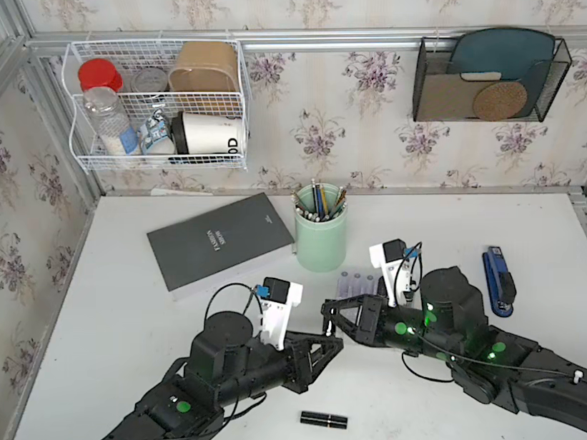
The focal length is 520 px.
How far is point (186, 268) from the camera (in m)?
1.038
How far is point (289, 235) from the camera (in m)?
1.093
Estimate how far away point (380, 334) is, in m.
0.682
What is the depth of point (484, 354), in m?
0.619
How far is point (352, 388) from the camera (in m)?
0.922
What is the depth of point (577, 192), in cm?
126.8
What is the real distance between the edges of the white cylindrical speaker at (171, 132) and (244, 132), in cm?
12.8
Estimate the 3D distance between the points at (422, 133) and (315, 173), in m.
0.262
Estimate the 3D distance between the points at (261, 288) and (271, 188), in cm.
61.0
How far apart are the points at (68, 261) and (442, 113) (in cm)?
86.1
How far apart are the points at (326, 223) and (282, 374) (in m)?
0.359
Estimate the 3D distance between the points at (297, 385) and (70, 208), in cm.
77.6
